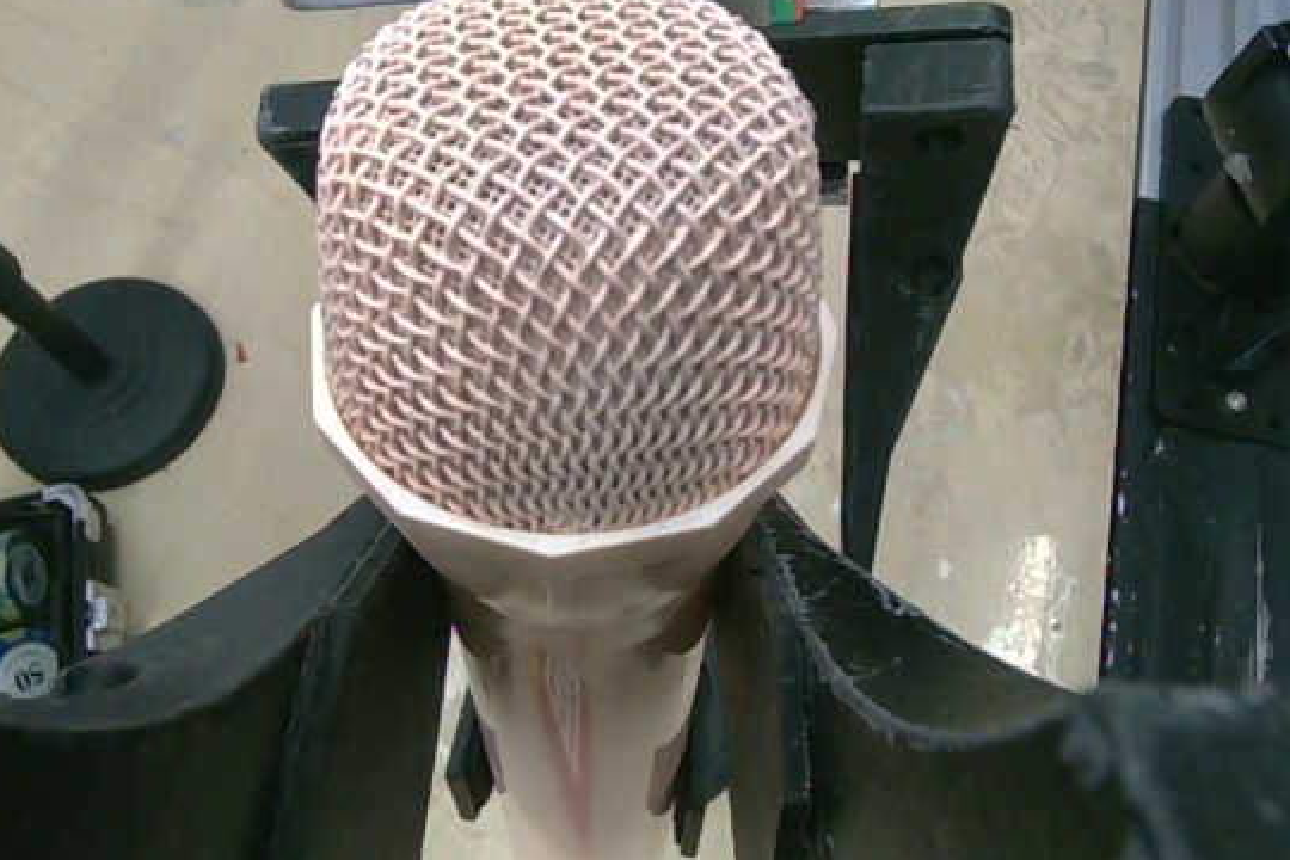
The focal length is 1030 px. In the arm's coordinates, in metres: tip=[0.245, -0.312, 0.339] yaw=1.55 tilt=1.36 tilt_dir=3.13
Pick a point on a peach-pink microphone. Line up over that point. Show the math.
Peach-pink microphone: pixel (576, 330)
Where the gripper would land: (584, 471)
Offset right in the picture ≈ 0.005 m
Offset up in the picture ≈ -0.015 m (as if seen from straight overhead; perspective puts the point's pixel above the landing spot)
Picture right, in the arm's axes = (cos(yaw), sin(yaw)) = (cos(1.55), sin(1.55)) = (0.021, 1.000)
Picture up, in the arm's axes = (-sin(yaw), cos(yaw)) = (-1.000, 0.021)
Move = offset right × picture right + offset up × picture up = 0.005 × (0.021, 1.000) + (-0.015) × (-1.000, 0.021) = (0.015, 0.005) m
Goal = tip + move = (0.245, -0.312) + (0.015, 0.005) = (0.260, -0.307) m
Length of the move = √(0.015² + 0.005²) = 0.016 m
Already lined up (within 0.02 m)? 0.016 < 0.02, so yes
